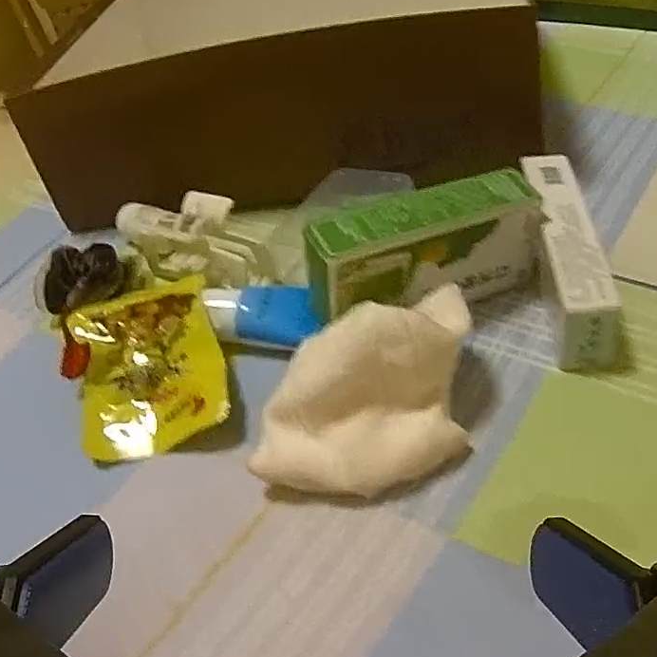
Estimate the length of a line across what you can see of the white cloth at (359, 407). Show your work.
True size ≈ 7.8 cm
Edges: (358, 495), (361, 304)
Size in the image = √((361 - 358)² + (495 - 304)²) = 191 px
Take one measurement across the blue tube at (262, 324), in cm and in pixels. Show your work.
True size ≈ 3.1 cm
Edges: (262, 286), (262, 347)
Size in the image = 347 - 286 = 61 px
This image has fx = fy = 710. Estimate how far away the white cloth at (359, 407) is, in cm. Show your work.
Depth = focal length · true size / size in the image = 710 · 7.8 / 191 = 29.0 cm
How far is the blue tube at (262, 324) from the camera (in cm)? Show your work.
Depth = focal length · true size / size in the image = 710 · 3.1 / 61 = 36.1 cm
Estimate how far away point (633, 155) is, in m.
0.424
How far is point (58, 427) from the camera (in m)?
0.364
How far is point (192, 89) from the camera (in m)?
0.404
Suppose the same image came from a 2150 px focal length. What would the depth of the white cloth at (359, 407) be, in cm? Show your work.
Depth = focal length · true size / size in the image = 2150 · 7.8 / 191 = 87.8 cm
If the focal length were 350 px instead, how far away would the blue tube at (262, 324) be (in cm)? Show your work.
Depth = focal length · true size / size in the image = 350 · 3.1 / 61 = 17.8 cm
